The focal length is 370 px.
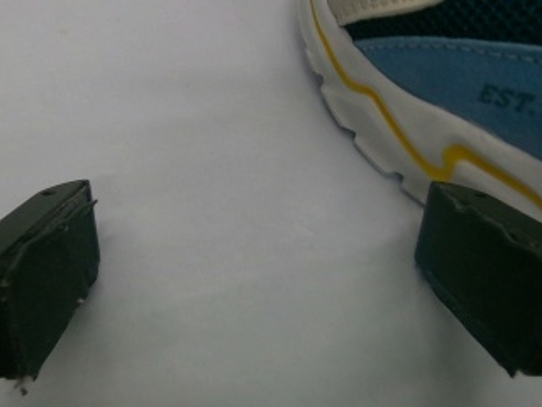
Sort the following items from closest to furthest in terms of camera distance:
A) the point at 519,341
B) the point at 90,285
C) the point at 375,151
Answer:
the point at 519,341 → the point at 90,285 → the point at 375,151

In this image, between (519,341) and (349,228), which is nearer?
(519,341)

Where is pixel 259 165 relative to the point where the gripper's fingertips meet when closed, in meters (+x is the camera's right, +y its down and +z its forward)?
(0.002, -0.007, 0.006)

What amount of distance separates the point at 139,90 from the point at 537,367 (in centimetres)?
12.3

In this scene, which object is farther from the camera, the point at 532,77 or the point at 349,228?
the point at 349,228

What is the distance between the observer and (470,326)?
0.078 m

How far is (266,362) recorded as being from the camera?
0.092 meters

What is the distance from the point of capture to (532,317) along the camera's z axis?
0.214 feet

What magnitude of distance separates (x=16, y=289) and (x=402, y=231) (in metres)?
0.096

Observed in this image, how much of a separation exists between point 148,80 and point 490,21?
9.7 cm

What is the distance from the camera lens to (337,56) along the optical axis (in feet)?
0.349

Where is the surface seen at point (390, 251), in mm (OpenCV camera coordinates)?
(33, 14, 107)

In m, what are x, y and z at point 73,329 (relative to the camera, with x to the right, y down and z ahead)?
(-0.051, 0.033, 0.090)

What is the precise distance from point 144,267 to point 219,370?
0.033 m

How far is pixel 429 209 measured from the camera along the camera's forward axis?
8.8 centimetres

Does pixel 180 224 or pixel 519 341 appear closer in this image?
pixel 519 341

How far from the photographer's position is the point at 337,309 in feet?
0.326

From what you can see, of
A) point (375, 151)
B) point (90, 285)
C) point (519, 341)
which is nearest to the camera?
point (519, 341)

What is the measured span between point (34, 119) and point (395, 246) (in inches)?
4.65

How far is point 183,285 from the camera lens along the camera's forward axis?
97 millimetres

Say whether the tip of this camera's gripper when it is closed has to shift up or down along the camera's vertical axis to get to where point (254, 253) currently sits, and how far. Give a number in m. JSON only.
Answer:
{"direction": "down", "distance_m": 0.018}

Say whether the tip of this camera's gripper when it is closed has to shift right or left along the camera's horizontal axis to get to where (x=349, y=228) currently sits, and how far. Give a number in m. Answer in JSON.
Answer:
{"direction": "right", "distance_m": 0.028}

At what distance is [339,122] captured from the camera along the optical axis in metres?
0.121

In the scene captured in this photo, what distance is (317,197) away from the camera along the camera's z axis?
0.365 ft

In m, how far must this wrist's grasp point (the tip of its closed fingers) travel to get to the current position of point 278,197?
0.009

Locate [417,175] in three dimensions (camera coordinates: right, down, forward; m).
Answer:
(0.040, -0.008, 0.106)

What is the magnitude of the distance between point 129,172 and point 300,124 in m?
0.056
